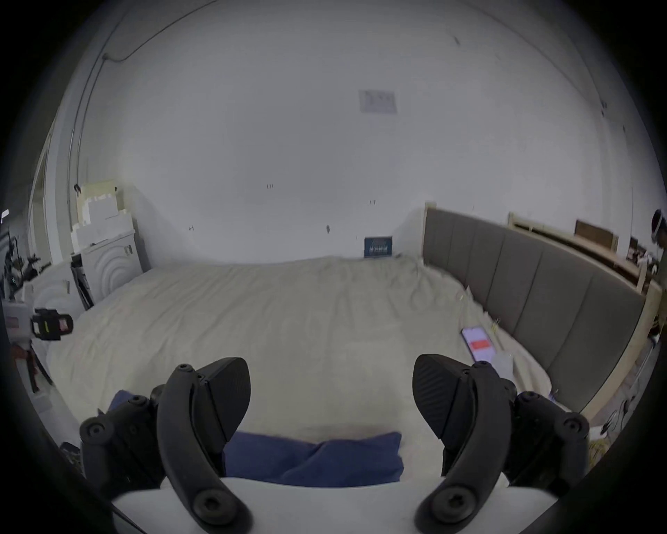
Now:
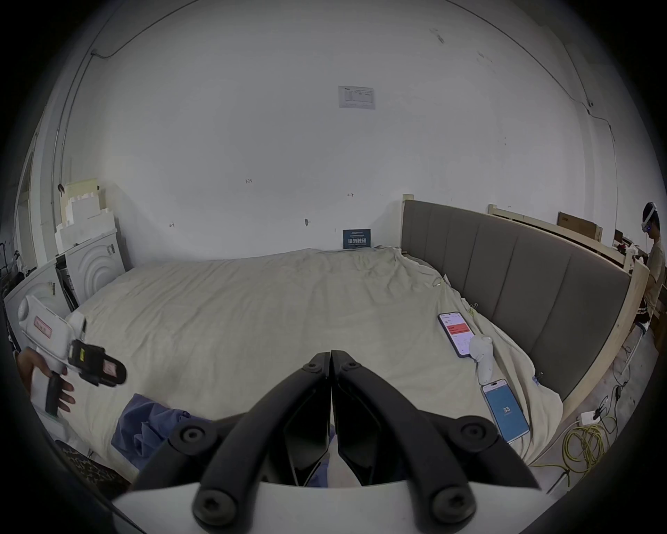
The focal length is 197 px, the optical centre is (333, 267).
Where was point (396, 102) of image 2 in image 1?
[417, 107]
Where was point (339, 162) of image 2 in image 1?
[361, 169]
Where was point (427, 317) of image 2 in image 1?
[450, 331]
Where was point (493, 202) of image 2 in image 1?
[512, 210]
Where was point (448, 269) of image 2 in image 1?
[471, 282]
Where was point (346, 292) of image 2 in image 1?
[370, 304]
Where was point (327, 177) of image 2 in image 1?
[349, 184]
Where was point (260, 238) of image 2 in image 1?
[281, 244]
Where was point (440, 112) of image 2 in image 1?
[460, 118]
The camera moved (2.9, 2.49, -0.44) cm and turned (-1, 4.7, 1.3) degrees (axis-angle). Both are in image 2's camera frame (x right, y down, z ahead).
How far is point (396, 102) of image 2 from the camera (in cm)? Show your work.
Same point in image 1: (417, 107)
Lens distortion: too large to triangulate
Estimated depth ≈ 91.9 cm
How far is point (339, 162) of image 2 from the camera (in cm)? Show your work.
Same point in image 1: (361, 169)
Lens distortion: too large to triangulate
Estimated depth ≈ 105.8 cm
